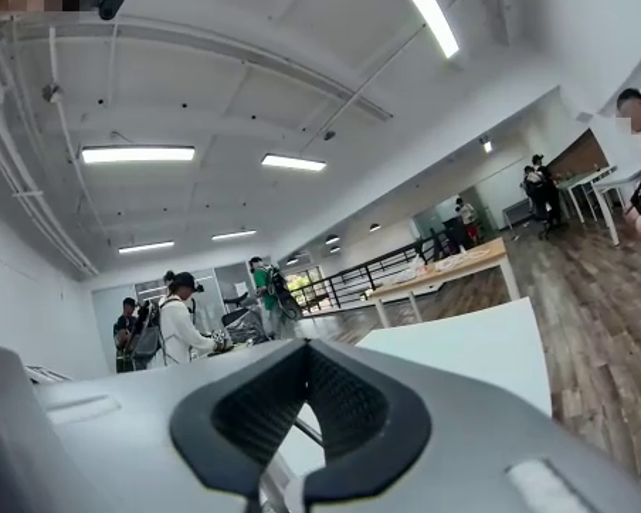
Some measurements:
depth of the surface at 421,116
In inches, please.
Close to 122.9 in.
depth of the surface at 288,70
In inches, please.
Close to 76.6 in.
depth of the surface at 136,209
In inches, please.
Close to 142.8 in.
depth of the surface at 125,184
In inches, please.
Close to 111.8 in.
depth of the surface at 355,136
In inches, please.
Close to 155.0 in.
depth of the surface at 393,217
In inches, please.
Close to 214.4 in.
